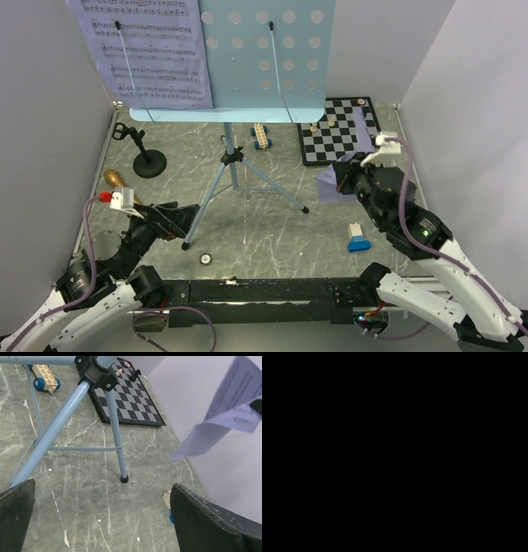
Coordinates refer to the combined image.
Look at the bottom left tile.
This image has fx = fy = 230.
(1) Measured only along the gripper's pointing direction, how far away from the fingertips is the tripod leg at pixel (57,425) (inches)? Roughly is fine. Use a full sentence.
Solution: In the gripper's forward direction, the gap from the tips to the tripod leg at pixel (57,425) measures 5 in.
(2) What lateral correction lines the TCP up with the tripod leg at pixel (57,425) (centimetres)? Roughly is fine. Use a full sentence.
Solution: Laterally, the tripod leg at pixel (57,425) lies away from the gripper tips by 6 cm to the left.
